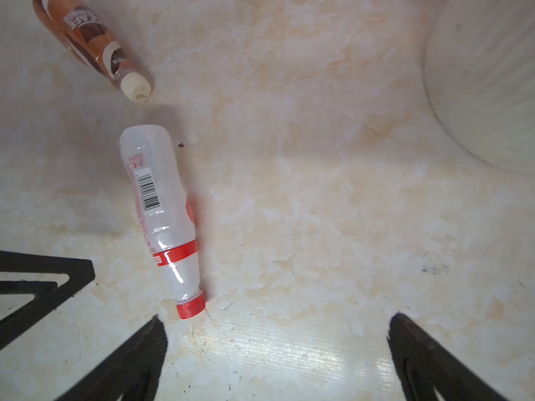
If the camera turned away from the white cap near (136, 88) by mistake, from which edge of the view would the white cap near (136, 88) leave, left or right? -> Left.
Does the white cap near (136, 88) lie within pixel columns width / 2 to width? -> No.
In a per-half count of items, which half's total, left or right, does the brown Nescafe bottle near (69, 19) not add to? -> Right.
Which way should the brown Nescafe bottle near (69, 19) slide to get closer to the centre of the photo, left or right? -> Right.
